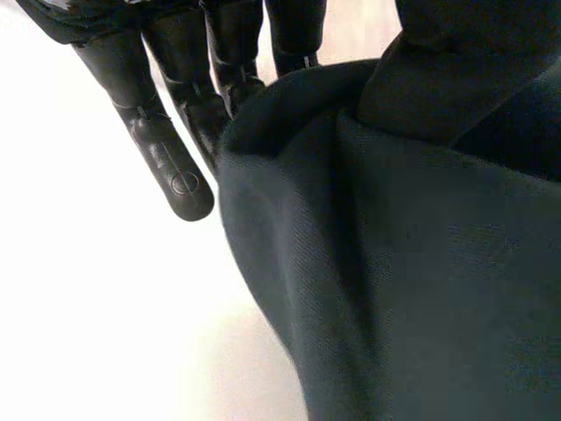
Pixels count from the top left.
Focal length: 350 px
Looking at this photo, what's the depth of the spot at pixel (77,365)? about 49.2 cm
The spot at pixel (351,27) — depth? about 49.6 cm
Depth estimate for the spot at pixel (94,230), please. about 50.7 cm
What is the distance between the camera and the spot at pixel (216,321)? about 54.3 cm
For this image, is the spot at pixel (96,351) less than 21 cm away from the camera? nope
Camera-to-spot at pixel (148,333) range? about 51.8 cm
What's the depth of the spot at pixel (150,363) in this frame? about 51.6 cm
